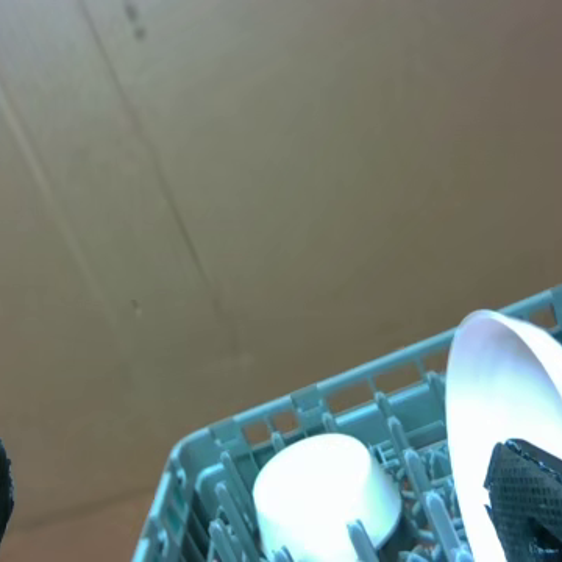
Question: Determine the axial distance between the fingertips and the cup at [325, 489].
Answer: 20.1cm more.

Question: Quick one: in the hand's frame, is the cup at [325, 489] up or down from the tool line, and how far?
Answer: The gripper should go 22.2cm down.

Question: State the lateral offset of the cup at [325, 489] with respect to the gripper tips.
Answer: It comes to 5.4cm to the right.

